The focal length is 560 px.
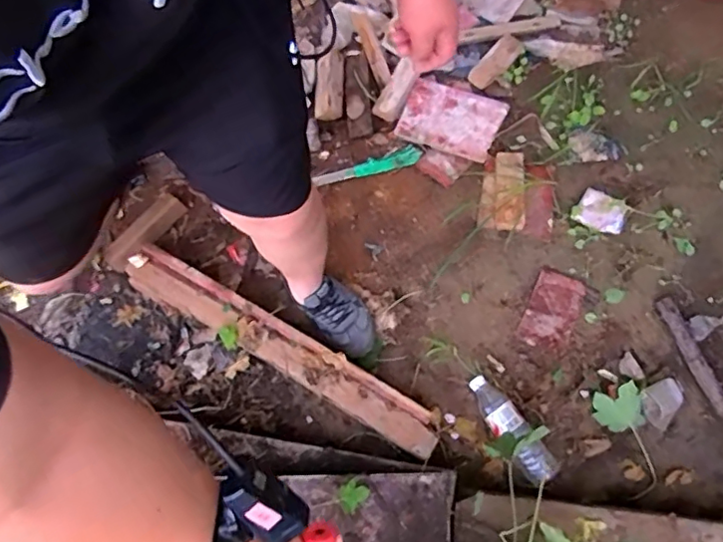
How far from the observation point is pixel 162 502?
362 millimetres

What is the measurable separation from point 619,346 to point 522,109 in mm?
592

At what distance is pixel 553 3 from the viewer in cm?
134.6

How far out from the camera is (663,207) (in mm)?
1188

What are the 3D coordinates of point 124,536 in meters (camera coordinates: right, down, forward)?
(-0.126, 0.143, 0.334)

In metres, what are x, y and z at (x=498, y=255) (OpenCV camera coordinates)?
(0.309, -0.037, 1.216)

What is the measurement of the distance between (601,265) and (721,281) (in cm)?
25.6

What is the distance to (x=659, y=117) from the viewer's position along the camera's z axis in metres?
1.255

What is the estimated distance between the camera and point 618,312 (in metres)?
1.140

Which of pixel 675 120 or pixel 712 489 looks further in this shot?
pixel 675 120

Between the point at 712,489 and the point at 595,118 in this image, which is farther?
the point at 595,118

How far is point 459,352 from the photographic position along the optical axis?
1.131 meters

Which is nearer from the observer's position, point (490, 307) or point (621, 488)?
point (621, 488)

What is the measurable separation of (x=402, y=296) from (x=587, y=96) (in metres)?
0.668

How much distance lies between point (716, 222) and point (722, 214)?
0.102 feet

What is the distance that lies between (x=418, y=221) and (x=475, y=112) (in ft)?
1.012

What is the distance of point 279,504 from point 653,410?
904mm

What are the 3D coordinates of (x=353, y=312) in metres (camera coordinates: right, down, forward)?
(-0.010, 0.081, 1.171)

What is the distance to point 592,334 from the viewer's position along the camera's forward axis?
1142 mm

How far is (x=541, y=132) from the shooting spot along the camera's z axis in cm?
127.9

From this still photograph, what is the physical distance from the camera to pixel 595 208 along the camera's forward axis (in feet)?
3.903
